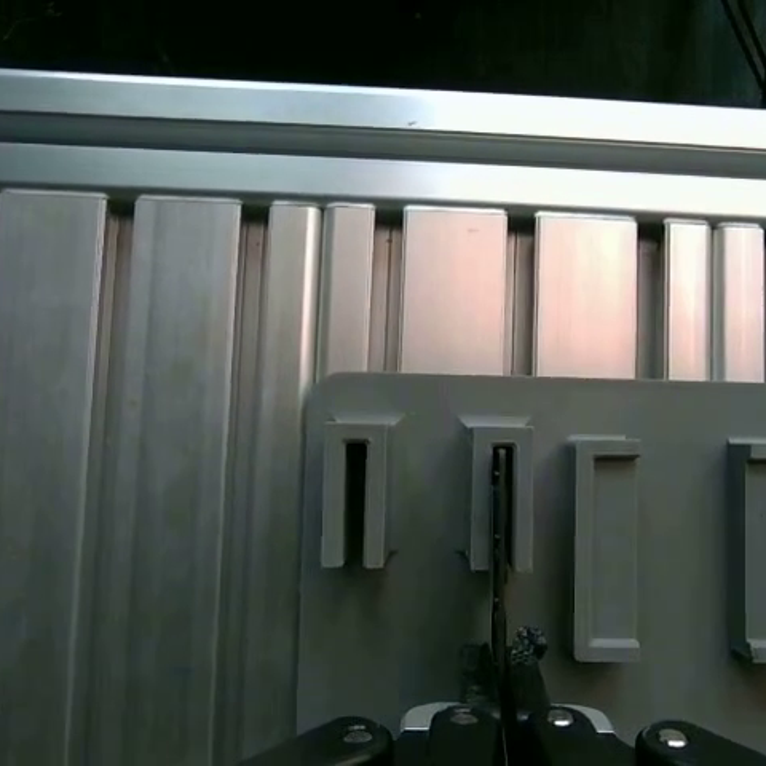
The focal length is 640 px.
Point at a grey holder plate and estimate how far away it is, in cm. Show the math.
Position in the image: (696, 519)
Endpoints: (628, 735), (638, 382)
Size in pixels = √((638 − 628)² + (735 − 382)²) = 353 px
Physical size ≈ 9.9 cm
Distance from the camera = focal length × physical size / size in pixels = 640 × 9.9 / 353 = 17.9 cm
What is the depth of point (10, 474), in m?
0.18
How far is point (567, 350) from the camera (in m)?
0.19
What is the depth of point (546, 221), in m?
0.19
